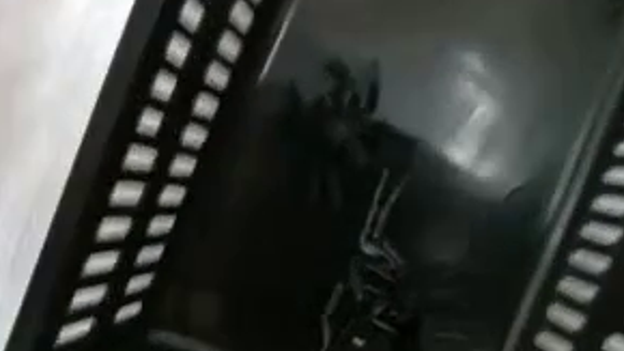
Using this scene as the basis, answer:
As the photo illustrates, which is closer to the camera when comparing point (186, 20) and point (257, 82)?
point (186, 20)

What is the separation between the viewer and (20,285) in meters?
0.172

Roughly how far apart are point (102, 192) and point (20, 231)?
63mm

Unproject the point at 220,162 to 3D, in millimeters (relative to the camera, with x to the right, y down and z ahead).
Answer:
(-21, -3, 167)

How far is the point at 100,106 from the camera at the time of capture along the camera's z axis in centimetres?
11.5

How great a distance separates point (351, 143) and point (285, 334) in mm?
49

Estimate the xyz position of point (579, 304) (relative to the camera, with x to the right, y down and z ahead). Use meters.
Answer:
(0.059, 0.029, 0.150)

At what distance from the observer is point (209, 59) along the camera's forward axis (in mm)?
142

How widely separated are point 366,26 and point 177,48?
55mm

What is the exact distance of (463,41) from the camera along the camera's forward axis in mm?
168

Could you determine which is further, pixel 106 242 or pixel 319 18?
pixel 319 18

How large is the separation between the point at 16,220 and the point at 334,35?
0.089 meters

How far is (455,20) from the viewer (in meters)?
0.168

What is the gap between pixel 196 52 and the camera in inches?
5.28

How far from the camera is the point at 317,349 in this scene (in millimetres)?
168

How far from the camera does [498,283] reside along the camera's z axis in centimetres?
16.9

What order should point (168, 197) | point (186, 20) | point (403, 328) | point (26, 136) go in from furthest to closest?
1. point (26, 136)
2. point (168, 197)
3. point (186, 20)
4. point (403, 328)

